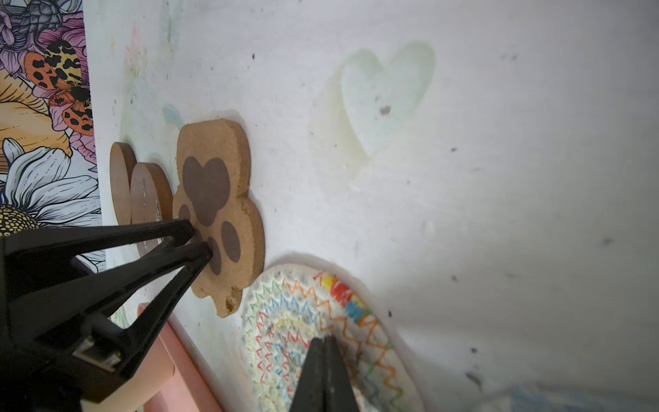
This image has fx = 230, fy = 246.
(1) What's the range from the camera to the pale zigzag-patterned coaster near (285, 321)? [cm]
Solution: 11.3 cm
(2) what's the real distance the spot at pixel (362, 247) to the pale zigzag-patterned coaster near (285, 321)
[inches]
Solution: 2.2 in
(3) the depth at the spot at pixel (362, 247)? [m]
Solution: 0.088 m
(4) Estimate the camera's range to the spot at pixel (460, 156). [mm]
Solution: 65 mm
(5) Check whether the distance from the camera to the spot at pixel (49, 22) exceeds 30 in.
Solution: No
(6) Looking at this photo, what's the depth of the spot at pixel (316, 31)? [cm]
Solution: 9.2 cm
